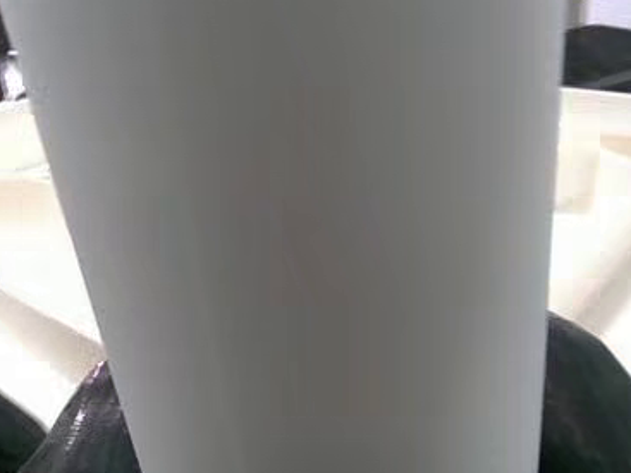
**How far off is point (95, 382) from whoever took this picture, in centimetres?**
7.2 centimetres

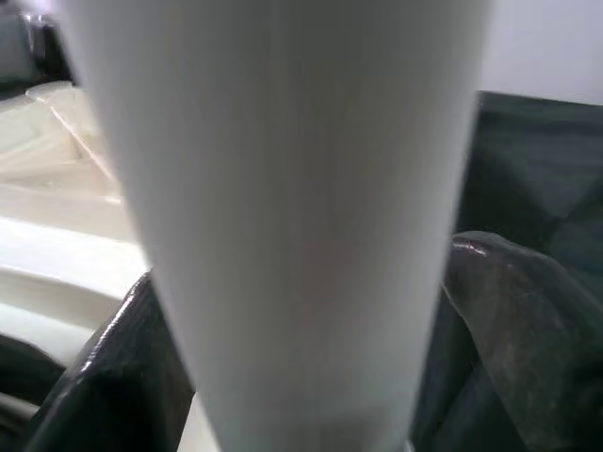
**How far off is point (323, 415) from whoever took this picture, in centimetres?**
6.1 centimetres

